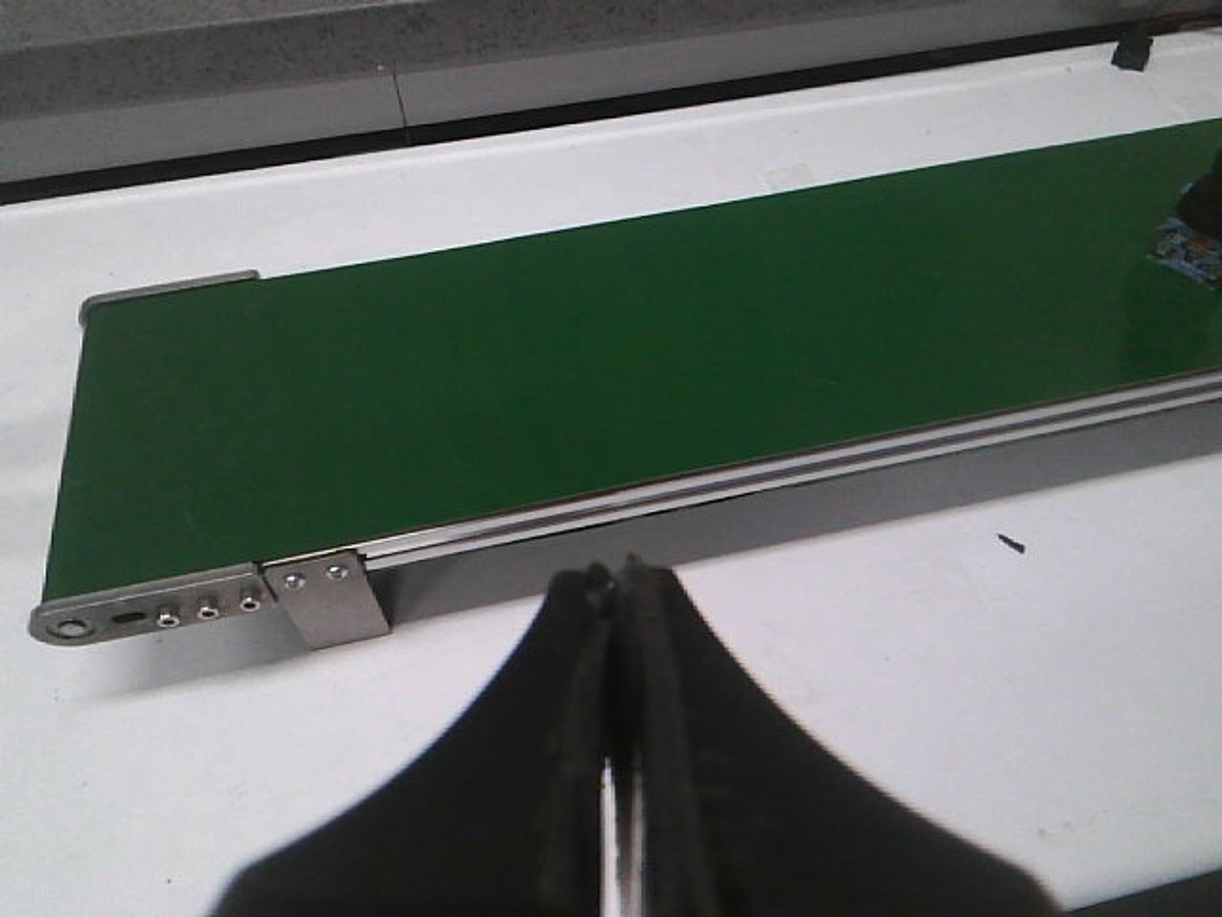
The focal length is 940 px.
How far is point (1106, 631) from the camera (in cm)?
40.2
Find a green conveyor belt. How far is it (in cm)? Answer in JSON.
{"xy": [312, 411], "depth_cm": 38.6}
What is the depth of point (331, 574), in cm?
35.4
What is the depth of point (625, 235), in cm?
44.9
